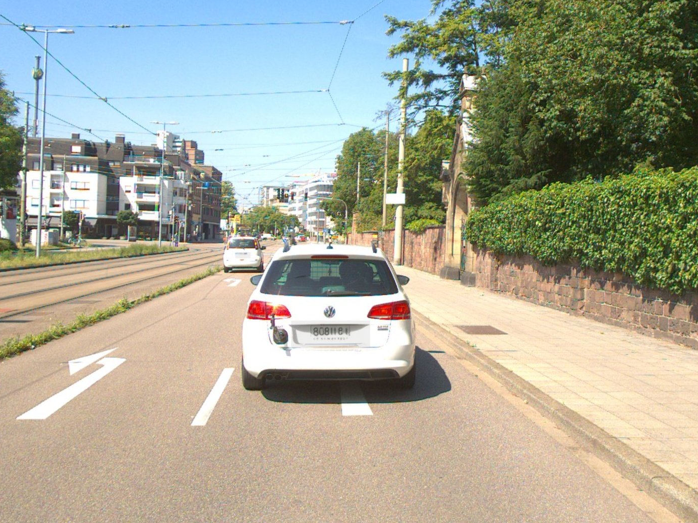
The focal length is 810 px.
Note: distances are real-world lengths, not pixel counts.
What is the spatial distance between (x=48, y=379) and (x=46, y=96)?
3246 cm

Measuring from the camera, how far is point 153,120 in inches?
2654

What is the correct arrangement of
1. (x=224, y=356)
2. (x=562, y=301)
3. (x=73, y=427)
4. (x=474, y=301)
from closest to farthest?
(x=73, y=427), (x=224, y=356), (x=562, y=301), (x=474, y=301)

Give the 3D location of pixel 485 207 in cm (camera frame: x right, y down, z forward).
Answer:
(379, -142, 2242)

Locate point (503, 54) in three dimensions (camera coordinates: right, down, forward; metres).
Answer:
(4.20, -5.36, 21.78)

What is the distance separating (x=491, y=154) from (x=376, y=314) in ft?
53.4

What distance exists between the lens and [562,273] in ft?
53.5

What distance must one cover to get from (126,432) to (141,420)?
0.49m

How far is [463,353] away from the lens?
35.7 feet

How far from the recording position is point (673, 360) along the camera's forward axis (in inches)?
367

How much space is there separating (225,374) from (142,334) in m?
3.97

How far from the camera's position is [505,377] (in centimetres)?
877

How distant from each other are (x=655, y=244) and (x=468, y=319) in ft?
11.8

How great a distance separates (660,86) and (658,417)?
52.4 feet

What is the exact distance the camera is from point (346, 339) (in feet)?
23.1

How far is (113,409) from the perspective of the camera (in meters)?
7.30

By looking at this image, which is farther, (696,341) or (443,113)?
(443,113)

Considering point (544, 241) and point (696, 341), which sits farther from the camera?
point (544, 241)

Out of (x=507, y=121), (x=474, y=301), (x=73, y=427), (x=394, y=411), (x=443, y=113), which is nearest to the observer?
(x=73, y=427)

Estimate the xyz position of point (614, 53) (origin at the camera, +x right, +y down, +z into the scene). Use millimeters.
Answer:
(6108, -4564, 18333)

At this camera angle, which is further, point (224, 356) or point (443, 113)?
point (443, 113)

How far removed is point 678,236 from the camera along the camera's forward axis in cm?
1076

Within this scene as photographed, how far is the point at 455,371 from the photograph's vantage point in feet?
30.7
